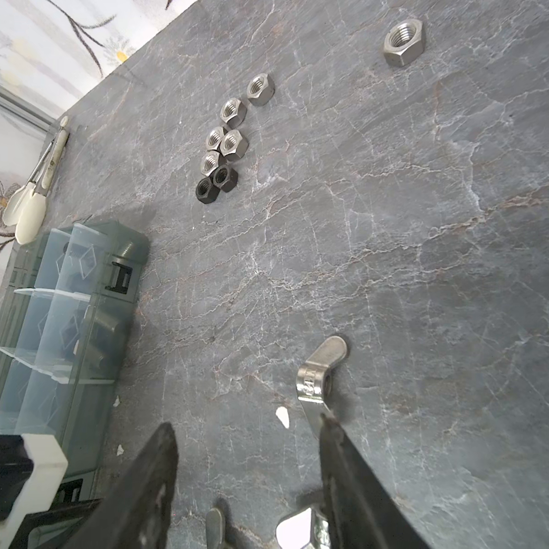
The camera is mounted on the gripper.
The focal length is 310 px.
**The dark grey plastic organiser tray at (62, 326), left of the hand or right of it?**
Left, judging by the image.

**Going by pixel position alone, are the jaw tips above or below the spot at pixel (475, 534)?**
In the image, the jaw tips are above the spot at pixel (475, 534).

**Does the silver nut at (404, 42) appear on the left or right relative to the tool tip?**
I'd say right.

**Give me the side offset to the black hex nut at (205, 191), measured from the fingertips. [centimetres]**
Around 3.6 centimetres to the left.

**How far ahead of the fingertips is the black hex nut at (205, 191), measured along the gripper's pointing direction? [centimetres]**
24.0 centimetres more.

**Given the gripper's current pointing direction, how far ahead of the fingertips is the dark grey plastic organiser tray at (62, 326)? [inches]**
The dark grey plastic organiser tray at (62, 326) is 7.9 inches ahead.

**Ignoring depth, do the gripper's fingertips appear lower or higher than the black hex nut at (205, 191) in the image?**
In the image, the gripper's fingertips appear lower than the black hex nut at (205, 191).

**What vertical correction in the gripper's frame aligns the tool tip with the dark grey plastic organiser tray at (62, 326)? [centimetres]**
For the arm to point straight at the dark grey plastic organiser tray at (62, 326), its up/down shift in the end effector's frame is 11.2 centimetres down.

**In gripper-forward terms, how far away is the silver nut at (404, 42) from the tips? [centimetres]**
Still 19.1 centimetres.

